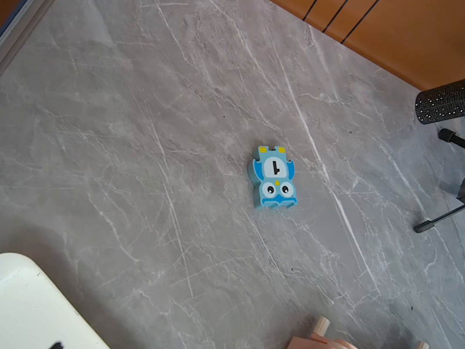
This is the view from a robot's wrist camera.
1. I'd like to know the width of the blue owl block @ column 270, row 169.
5.4 cm
